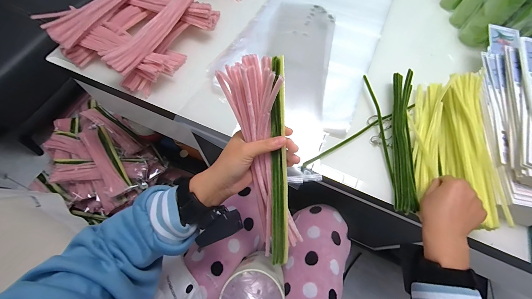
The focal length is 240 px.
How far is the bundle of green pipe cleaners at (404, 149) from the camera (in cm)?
45.9
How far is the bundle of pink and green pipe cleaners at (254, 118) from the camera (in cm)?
32.5
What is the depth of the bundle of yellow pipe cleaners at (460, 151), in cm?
44.3
